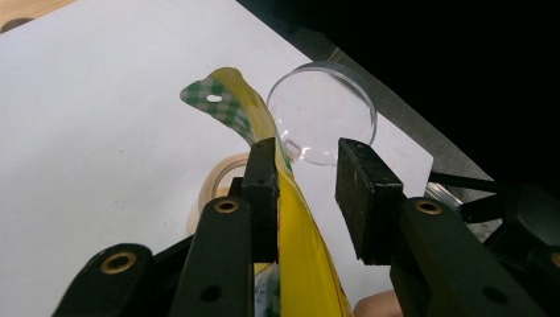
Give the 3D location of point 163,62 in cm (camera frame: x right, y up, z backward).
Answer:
(-14.0, 11.5, -34.1)

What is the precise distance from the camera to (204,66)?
0.362 metres

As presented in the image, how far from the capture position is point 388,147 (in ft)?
1.417

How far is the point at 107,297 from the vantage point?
49 millimetres

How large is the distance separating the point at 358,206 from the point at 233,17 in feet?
1.335

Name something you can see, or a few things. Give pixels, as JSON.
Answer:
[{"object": "glossy yellow plastic snack bag", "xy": [300, 243]}]

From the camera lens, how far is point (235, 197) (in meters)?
0.076

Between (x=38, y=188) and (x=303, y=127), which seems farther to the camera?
(x=38, y=188)

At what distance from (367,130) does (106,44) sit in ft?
1.006

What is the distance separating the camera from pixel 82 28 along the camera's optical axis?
0.319 metres

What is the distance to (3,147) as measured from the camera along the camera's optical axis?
0.247 meters

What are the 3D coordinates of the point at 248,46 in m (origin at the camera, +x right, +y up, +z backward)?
(-0.044, 0.158, -0.404)

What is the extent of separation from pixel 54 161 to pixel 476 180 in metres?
1.504

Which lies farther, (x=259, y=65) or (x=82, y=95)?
(x=259, y=65)

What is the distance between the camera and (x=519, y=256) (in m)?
0.340

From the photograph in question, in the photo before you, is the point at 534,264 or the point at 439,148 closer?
the point at 534,264

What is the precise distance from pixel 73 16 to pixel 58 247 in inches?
10.01

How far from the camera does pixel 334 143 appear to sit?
8.53 inches
